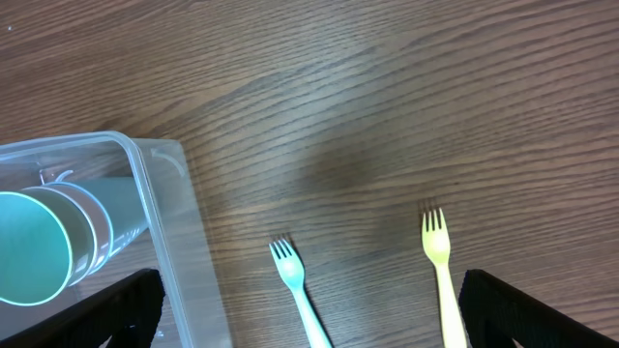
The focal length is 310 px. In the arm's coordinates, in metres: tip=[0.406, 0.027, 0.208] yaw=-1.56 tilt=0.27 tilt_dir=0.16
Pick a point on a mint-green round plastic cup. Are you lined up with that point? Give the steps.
Mint-green round plastic cup: at (35, 245)
Where the gripper would land: (317, 174)
Error right in the picture: about -0.189 m
Error up in the picture: about -0.034 m
Picture right, in the arm's axes = (cos(yaw), sin(yaw)) = (cos(-1.56), sin(-1.56)) = (0.011, -1.000)
Picture up, in the arm's axes = (-sin(yaw), cos(yaw)) = (1.000, 0.011)
Move = error right * picture right + error up * picture up = -0.189 * (0.011, -1.000) + (-0.034) * (1.000, 0.011) = (-0.036, 0.189) m
Target = tip + move = (0.406, 0.027) + (-0.036, 0.189) = (0.370, 0.216) m
Distance to move = sqrt((-0.036)^2 + 0.189^2) = 0.192 m
Lined up (within 0.02 m)? 0.192 >= 0.02, so no
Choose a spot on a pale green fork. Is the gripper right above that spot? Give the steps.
Pale green fork: at (435, 236)
Where the gripper would land: (317, 174)
Error right in the picture: about 0.115 m
Error up in the picture: about -0.057 m
Picture right, in the arm's axes = (cos(yaw), sin(yaw)) = (cos(-1.56), sin(-1.56)) = (0.011, -1.000)
Picture up, in the arm's axes = (-sin(yaw), cos(yaw)) = (1.000, 0.011)
Move = error right * picture right + error up * picture up = 0.115 * (0.011, -1.000) + (-0.057) * (1.000, 0.011) = (-0.056, -0.116) m
Target = tip + move = (0.406, 0.027) + (-0.056, -0.116) = (0.350, -0.089) m
Distance to move = sqrt((-0.056)^2 + (-0.116)^2) = 0.129 m
Lined up (within 0.02 m)? 0.129 >= 0.02, so no
